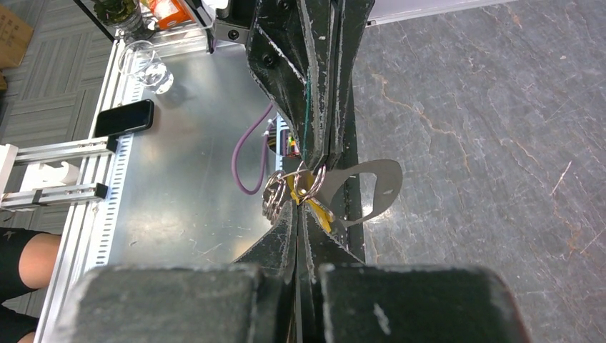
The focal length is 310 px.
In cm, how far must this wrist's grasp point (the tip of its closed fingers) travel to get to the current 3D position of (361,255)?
39.2

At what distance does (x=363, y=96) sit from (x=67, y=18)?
9.057 ft

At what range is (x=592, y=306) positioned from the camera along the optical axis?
0.417m

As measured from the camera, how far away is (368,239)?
1.674 ft

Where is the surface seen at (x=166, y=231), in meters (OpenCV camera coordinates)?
(-0.261, 0.115, 0.591)

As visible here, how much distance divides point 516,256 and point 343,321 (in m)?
0.542

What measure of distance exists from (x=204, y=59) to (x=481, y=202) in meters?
0.654

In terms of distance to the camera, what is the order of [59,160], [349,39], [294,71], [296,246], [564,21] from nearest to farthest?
[296,246] < [349,39] < [294,71] < [564,21] < [59,160]

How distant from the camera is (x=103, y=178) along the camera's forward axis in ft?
2.194

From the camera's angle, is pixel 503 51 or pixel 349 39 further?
pixel 503 51

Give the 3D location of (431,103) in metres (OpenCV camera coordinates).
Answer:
(0.242, -0.128, 0.570)

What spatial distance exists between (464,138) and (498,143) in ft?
0.177

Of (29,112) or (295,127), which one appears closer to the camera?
(295,127)

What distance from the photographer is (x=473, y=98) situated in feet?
1.822

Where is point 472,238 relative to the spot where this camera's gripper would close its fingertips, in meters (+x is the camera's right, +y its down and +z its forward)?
(0.268, 0.086, 0.328)

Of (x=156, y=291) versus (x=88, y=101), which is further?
(x=88, y=101)

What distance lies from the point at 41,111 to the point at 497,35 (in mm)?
2530

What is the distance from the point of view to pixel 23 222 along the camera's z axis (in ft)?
5.357

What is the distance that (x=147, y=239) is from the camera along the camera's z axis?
1.949ft

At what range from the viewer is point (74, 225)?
64.3 centimetres

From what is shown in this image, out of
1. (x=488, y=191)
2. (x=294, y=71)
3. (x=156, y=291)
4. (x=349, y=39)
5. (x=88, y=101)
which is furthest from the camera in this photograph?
(x=88, y=101)

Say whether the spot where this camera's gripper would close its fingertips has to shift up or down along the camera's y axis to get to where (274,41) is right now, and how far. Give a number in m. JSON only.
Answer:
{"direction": "up", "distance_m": 0.083}

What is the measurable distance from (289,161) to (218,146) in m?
0.159

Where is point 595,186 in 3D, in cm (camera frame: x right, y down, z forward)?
(44.8, 2.1, 46.6)

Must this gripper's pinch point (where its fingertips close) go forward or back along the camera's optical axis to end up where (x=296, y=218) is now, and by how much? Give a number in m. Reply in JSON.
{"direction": "back", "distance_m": 0.030}

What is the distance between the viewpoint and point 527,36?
0.575 metres

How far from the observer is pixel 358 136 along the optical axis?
0.579 metres
